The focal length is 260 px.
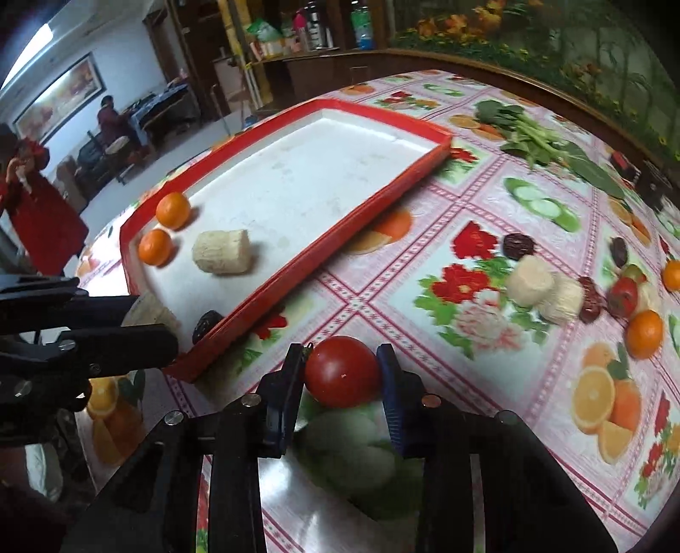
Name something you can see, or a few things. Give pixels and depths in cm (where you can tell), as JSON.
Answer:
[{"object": "dark date", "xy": [206, 323]}, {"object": "small red fruit", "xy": [623, 295]}, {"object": "red tomato", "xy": [340, 376], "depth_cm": 9.7}]

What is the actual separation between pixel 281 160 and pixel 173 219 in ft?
0.421

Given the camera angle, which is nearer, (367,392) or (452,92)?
(367,392)

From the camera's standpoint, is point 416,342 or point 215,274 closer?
point 416,342

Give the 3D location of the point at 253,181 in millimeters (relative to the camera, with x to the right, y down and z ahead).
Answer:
(-84, -102, 238)

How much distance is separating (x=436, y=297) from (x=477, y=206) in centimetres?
9.6

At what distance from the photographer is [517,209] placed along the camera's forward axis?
176mm

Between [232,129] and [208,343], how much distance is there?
303.7 centimetres

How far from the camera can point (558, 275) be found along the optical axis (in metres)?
0.115

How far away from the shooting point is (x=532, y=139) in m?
0.227

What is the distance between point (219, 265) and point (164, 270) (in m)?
0.078

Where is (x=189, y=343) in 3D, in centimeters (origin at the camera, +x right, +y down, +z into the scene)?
(-9.7, 3.9, 14.8)

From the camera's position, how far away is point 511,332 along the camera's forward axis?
12.6 cm

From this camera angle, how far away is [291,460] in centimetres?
10.7

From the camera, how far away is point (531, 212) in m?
0.172

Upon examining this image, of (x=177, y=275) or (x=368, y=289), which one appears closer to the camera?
(x=368, y=289)

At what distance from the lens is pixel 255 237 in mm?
192

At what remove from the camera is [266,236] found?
0.191 metres
